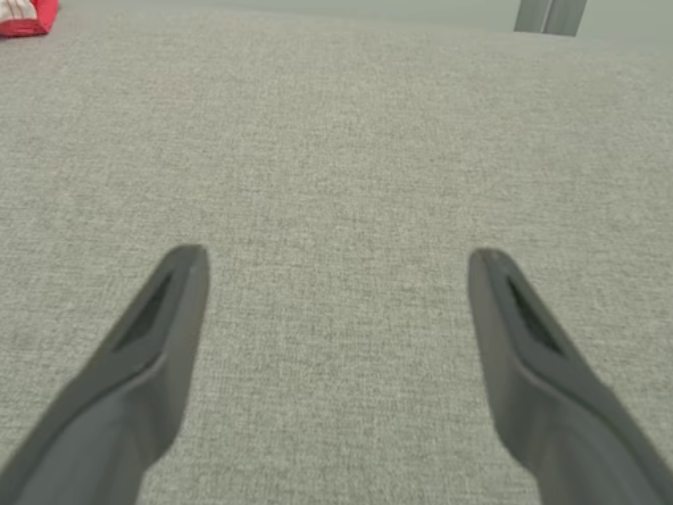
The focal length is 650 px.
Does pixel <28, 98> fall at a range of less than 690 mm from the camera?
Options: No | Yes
Yes
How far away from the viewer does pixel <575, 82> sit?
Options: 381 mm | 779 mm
381 mm
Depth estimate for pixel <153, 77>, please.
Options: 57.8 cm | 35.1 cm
35.1 cm
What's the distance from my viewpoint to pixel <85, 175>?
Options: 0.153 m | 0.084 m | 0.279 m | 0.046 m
0.279 m
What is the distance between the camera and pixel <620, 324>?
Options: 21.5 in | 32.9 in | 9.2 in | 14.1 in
9.2 in
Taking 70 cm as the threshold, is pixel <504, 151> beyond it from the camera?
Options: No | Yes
No
